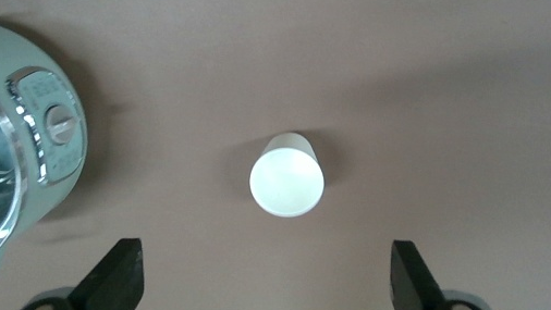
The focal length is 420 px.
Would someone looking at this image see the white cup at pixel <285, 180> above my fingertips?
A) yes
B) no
A) yes
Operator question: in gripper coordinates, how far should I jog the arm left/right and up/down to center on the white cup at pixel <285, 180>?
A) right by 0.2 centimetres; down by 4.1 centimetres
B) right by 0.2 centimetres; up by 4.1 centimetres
A) right by 0.2 centimetres; down by 4.1 centimetres
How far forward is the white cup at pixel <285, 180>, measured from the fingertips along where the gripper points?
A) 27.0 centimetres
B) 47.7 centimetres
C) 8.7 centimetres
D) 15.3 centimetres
A) 27.0 centimetres
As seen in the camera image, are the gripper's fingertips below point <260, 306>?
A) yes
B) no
B) no
